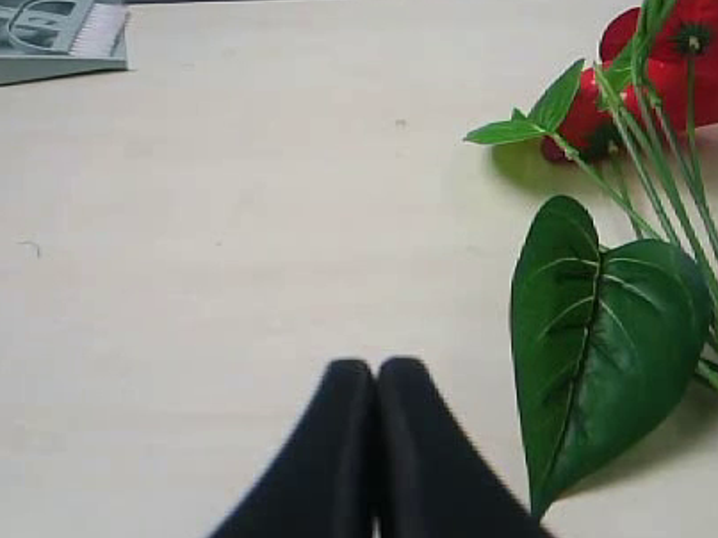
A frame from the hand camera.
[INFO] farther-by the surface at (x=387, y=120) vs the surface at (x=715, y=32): 71 millimetres
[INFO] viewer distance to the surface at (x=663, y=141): 457 millimetres
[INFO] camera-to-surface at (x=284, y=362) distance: 362 millimetres
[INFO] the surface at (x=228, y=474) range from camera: 322 millimetres
